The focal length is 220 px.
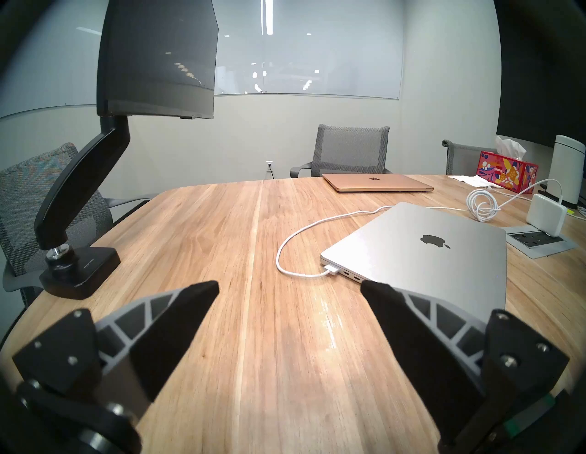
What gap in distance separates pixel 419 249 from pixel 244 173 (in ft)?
7.45

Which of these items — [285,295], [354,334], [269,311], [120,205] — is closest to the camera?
[354,334]

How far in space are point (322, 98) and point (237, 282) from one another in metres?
2.37

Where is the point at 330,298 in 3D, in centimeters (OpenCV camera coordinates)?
(4.4, 8.2, 25.0)

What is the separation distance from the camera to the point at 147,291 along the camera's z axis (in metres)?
0.26

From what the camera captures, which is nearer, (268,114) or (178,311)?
(178,311)

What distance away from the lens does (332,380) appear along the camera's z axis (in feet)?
0.54

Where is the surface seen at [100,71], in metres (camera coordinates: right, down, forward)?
(-0.172, -0.138, 0.153)

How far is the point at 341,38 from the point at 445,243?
249.0cm

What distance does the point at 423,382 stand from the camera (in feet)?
0.20

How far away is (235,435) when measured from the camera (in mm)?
127

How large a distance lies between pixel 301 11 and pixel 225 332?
268.5 centimetres

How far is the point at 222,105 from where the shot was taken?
6.823ft

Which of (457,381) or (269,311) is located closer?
(457,381)

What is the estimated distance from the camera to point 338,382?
16.4 centimetres

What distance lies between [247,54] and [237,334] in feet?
8.08

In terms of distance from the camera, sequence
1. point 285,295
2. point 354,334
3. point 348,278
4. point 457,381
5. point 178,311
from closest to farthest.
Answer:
point 457,381
point 178,311
point 354,334
point 285,295
point 348,278

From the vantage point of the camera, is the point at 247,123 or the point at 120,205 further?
the point at 247,123

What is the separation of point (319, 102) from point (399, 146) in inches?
41.16

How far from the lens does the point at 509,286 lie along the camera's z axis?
9.73 inches

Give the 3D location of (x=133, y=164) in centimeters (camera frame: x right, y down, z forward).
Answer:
(-168.2, -65.4, 217.5)

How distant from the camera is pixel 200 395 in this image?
0.497 feet

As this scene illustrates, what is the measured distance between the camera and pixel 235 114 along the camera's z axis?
2.13 m
